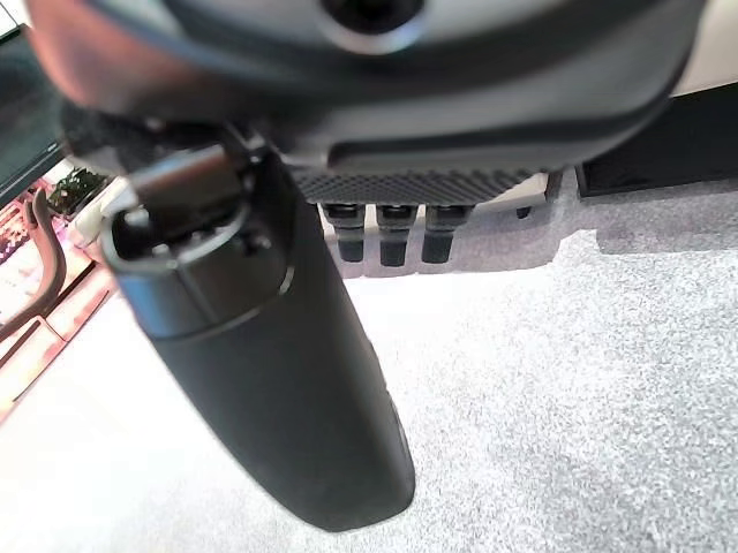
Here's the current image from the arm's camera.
- Is distance camera to the spot at pixel column 551, row 307 smaller than 0.37 meters?
- no
- How far does the spot at pixel column 695, row 531 lie from the point of view of this shot? No need to be exact. Use a full sentence.
- The estimated depth of the spot at pixel column 695, row 531 from the camera is 0.36 meters.
- What distance separates the spot at pixel column 558, row 347 from the camera? No need to be exact. Use a full sentence.
- The distance from the camera to the spot at pixel column 558, row 347 is 0.56 meters.
- What depth would a depth sensor at the camera report for the spot at pixel column 731, row 242? No need to be exact. Use a full sentence.
- Measured from the camera, the spot at pixel column 731, row 242 is 0.50 meters away.
- Estimate the camera's range to the spot at pixel column 134, row 157. No need to be exact. Use a full sentence.
- From the viewpoint of this photo, the spot at pixel column 134, row 157 is 0.06 meters away.
